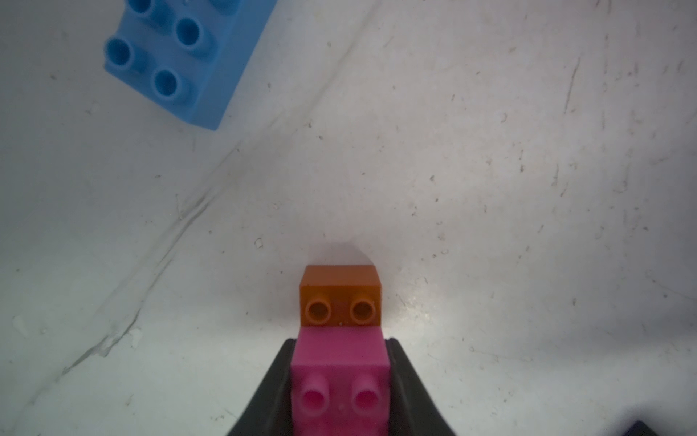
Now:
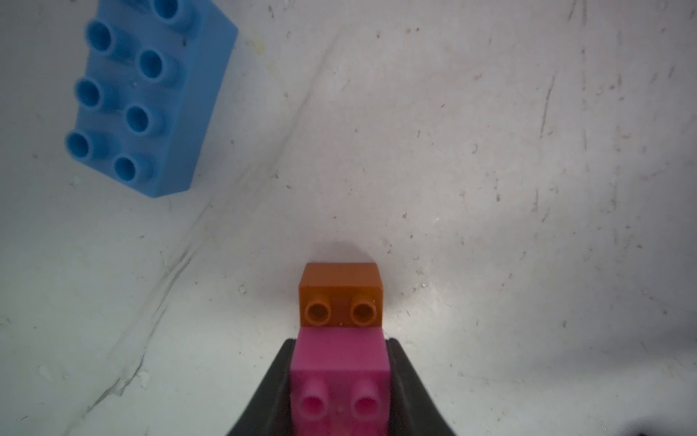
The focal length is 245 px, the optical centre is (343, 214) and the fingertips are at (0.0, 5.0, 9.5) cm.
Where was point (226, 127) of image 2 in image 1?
[265, 70]
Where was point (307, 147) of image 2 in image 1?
[344, 99]
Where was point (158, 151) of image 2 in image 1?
[200, 75]
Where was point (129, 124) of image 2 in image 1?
[178, 36]
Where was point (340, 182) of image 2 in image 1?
[372, 138]
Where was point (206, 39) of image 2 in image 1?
out of view
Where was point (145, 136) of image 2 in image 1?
[192, 53]
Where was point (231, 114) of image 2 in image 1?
[271, 57]
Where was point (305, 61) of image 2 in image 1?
[352, 14]
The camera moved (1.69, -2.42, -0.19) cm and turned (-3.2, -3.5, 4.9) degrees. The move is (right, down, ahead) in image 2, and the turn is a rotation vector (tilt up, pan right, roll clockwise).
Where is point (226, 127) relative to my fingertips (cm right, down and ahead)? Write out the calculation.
Same point in image 1: (265, 70)
Lens distortion: small
Corrected for the turn = (265, 70) rotated by (3.2, 3.5, -4.9) degrees = (266, 61)
Parallax in y = 61 - 127 = -66 px
Pixels from centre = 61 - 214 = -153 px
Depth = (focal length * move down - pixels from centre * move ahead) / parallax = (245 * (-2.42) - (-153) * (-0.19)) / (-66) = (-592.9 - 29.07) / (-66) = -621.97 / (-66) = 9.4 cm
Right of the camera ≈ -4.5 cm
Down from the camera ≈ -3.1 cm
Offset = (right, down, depth) - fingertips = (-4.5, -3.1, 9.4) - (0.0, 5.0, 9.5) = (-4.5, -8.1, -0.1) cm
Between the fingers? no
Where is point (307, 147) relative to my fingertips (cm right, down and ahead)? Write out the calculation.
Same point in image 1: (344, 99)
Lens distortion: small
Corrected for the turn = (344, 99) rotated by (3.2, 3.5, -4.9) degrees = (348, 81)
Parallax in y = 81 - 147 = -66 px
Pixels from centre = 81 - 214 = -133 px
Depth = (focal length * move down - pixels from centre * move ahead) / parallax = (245 * (-2.42) - (-133) * (-0.19)) / (-66) = (-592.9 - 25.27) / (-66) = -618.17 / (-66) = 9.4 cm
Right of the camera ≈ -1.4 cm
Down from the camera ≈ -2.4 cm
Offset = (right, down, depth) - fingertips = (-1.4, -2.4, 9.4) - (0.0, 5.0, 9.5) = (-1.4, -7.4, -0.1) cm
Between the fingers? no
